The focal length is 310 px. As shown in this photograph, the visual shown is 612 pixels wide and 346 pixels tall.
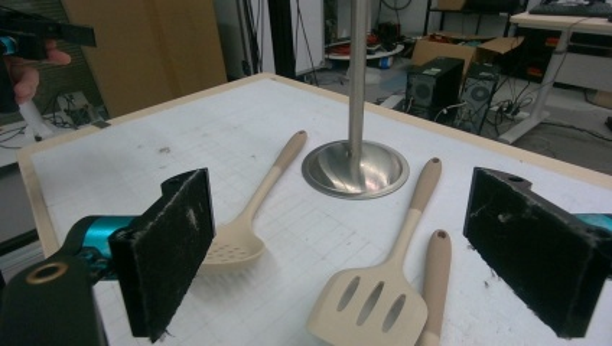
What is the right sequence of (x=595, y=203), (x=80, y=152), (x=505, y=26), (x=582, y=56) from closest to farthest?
1. (x=595, y=203)
2. (x=80, y=152)
3. (x=582, y=56)
4. (x=505, y=26)

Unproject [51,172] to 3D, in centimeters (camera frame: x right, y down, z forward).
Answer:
(-39.4, 0.0, 48.0)

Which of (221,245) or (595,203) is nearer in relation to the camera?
(221,245)

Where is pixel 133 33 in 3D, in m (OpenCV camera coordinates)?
(-0.938, -0.751, 1.689)

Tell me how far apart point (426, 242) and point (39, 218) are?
46.5 cm

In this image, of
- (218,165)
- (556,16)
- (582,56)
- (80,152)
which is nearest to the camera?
(218,165)

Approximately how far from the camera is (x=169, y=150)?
20.22 inches

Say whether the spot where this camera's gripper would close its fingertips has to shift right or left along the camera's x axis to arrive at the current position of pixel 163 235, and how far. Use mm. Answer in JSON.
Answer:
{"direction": "left", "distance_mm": 40}

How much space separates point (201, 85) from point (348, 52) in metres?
1.435

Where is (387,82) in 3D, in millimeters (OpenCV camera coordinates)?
(661, -729, 2557)

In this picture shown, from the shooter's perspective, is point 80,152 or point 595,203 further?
point 80,152

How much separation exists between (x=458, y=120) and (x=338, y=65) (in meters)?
1.504

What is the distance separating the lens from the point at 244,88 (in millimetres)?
745

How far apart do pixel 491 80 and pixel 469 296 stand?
63.55 inches

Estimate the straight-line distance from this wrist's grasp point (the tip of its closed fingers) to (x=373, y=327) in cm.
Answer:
14.1

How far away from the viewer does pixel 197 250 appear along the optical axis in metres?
0.085

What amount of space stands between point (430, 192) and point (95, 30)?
6.172ft

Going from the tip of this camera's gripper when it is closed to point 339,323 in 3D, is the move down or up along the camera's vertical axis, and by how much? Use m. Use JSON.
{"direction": "down", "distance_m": 0.096}

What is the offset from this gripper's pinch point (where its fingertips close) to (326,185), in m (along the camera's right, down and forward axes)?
(0.017, 0.010, 0.292)

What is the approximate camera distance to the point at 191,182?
3.25 inches

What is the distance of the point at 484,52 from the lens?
2258mm

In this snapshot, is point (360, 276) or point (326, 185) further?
point (326, 185)

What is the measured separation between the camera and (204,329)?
25.6 centimetres

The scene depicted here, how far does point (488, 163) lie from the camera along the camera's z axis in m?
0.428

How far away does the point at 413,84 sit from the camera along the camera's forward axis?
1.694m

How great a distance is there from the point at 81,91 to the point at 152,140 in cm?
217.7

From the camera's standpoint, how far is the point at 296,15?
230.1 cm
